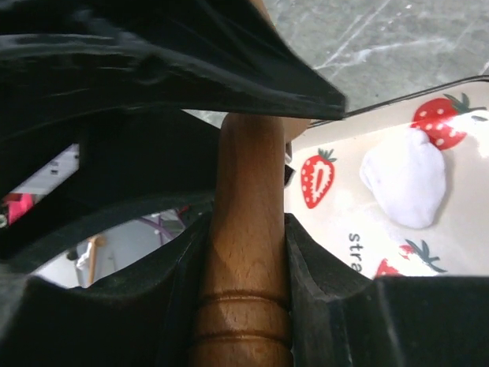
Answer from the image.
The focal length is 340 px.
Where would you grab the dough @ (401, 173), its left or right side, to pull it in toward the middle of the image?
Left
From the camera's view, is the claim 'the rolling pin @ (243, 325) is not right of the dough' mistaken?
No
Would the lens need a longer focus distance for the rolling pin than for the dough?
No
